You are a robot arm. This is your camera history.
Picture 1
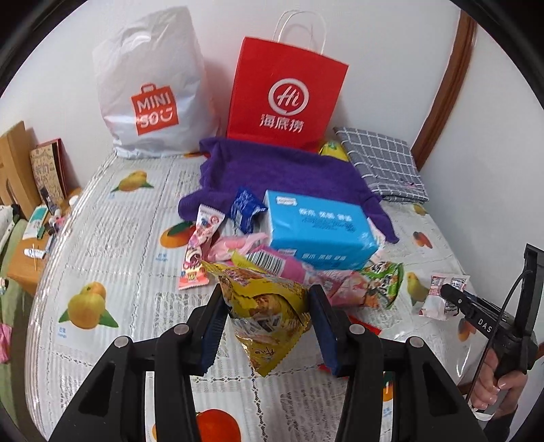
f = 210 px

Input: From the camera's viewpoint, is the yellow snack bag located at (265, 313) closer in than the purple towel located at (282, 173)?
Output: Yes.
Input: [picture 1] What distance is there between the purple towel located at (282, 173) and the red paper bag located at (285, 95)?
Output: roughly 17.1 centimetres
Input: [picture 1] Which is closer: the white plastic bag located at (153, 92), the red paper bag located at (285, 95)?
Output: The white plastic bag is closer to the camera.
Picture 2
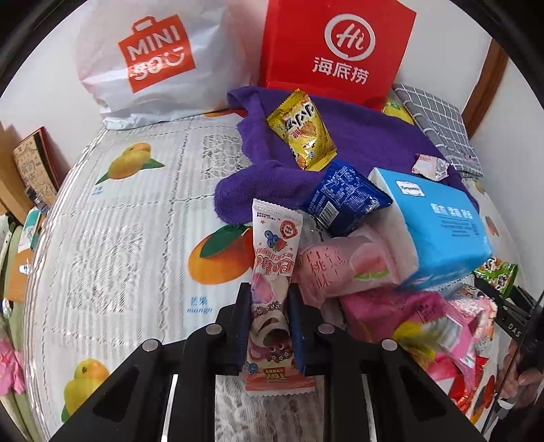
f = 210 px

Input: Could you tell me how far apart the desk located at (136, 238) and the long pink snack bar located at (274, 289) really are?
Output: Estimated: 11.8 centimetres.
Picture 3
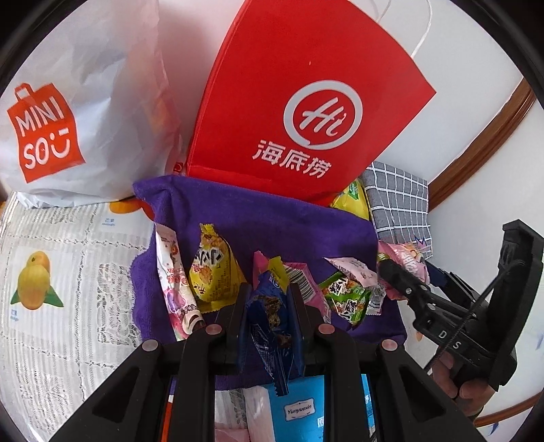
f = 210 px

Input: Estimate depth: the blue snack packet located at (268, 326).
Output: 9.8 centimetres from the camera.
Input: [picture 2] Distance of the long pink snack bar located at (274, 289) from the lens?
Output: 11.0 centimetres from the camera.
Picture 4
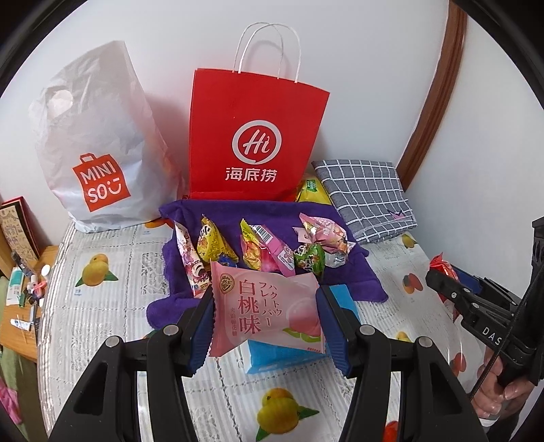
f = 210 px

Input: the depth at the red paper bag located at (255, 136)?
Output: Roughly 31.6 centimetres from the viewpoint.
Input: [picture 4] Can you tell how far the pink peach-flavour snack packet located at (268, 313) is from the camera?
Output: Maybe 10.4 centimetres.
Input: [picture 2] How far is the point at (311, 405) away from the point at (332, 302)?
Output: I get 7.4 centimetres.
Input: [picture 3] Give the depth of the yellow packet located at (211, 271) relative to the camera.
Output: I'd say 16.2 centimetres.
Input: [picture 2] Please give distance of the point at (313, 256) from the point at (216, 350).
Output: About 8.9 centimetres apart.
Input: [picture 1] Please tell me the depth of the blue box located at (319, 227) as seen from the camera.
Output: Approximately 24.8 centimetres.
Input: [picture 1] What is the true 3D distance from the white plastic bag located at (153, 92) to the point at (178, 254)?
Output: About 30.3 centimetres, straight-line.
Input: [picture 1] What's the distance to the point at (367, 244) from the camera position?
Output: Its depth is about 25.6 centimetres.
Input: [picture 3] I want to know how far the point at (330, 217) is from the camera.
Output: Around 30.7 centimetres.
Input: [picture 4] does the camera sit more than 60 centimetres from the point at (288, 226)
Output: No.
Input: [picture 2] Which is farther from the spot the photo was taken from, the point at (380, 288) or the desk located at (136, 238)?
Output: The desk located at (136, 238).
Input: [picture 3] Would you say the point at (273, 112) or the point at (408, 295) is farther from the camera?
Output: It's the point at (273, 112).
